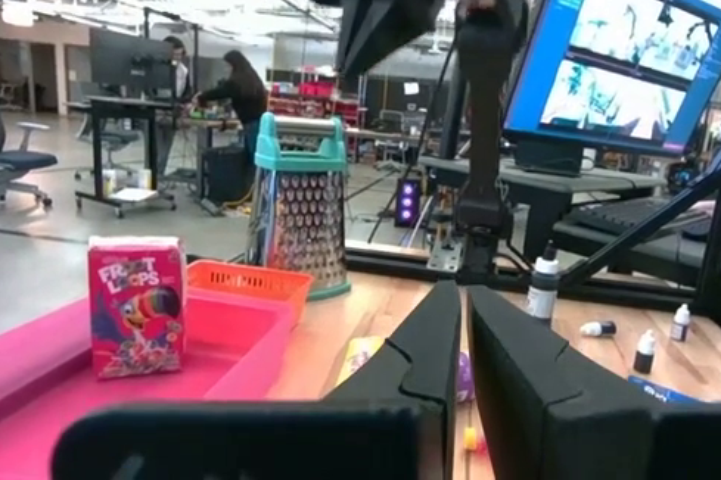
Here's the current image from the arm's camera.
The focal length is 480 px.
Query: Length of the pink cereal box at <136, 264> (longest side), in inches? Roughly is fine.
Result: 5 in
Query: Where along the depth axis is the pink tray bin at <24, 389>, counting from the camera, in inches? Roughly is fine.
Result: 14 in
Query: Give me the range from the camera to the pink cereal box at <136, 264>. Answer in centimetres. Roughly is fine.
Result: 40 cm
